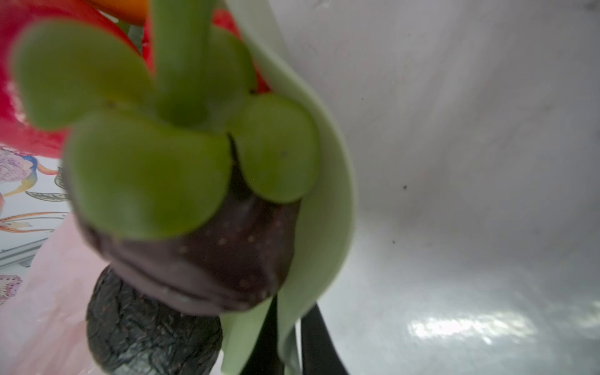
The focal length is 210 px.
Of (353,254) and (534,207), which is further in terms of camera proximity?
(353,254)

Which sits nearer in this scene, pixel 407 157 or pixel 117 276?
pixel 407 157

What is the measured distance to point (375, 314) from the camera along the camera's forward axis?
4.51 inches

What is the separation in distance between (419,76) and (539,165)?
0.141ft

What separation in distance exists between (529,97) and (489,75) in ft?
0.038

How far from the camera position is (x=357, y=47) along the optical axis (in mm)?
88

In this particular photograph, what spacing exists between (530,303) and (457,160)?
4.9 centimetres

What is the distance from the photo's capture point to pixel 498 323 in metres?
0.077

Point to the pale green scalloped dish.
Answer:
(327,201)

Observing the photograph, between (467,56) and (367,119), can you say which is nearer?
(467,56)

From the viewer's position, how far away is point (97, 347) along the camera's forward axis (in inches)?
4.03

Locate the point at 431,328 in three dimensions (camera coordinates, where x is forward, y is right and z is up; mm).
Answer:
(95, 63, -64)

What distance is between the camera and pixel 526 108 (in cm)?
6.0

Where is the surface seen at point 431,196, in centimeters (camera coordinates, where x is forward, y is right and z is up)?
(8.3, 5.5, -0.7)

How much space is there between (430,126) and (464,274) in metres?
0.055

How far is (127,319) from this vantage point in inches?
4.13

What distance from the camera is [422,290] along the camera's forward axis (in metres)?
0.094

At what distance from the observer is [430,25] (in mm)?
70
